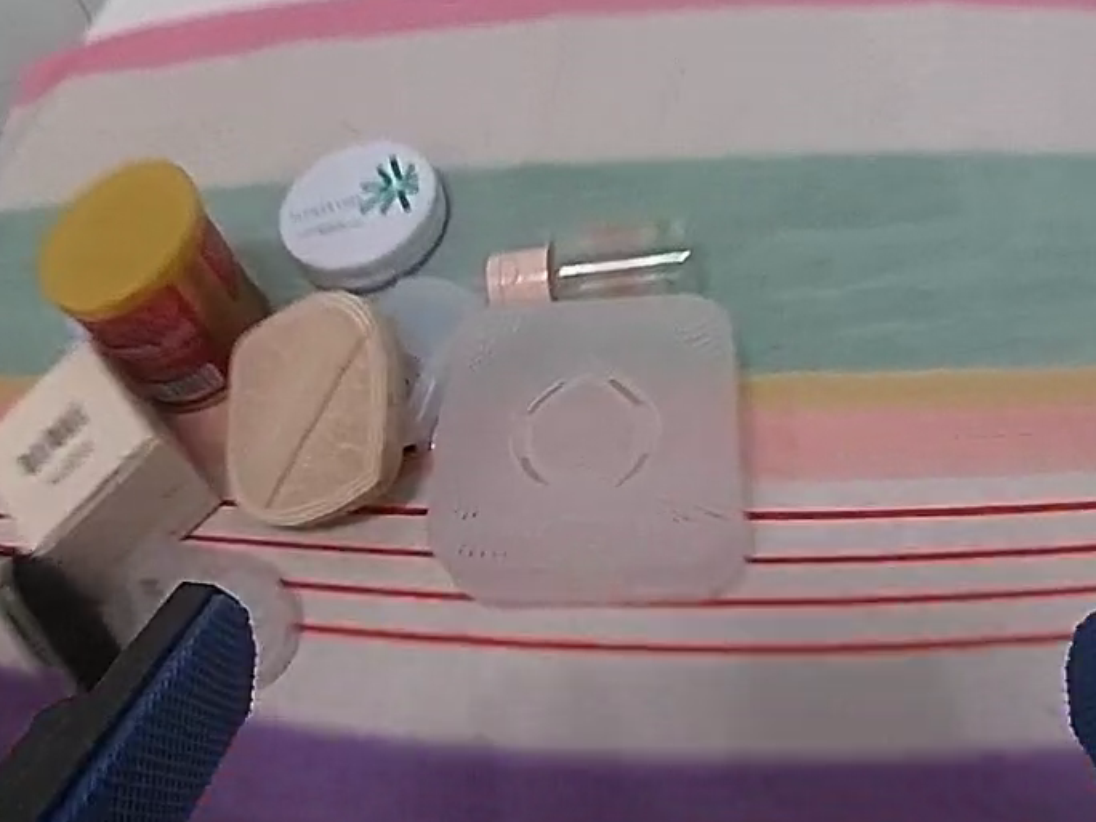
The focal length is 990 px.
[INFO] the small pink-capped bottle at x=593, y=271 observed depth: 295 mm.
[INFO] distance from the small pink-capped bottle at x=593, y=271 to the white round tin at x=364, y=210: 79 mm.
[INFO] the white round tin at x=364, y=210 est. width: 55 mm.
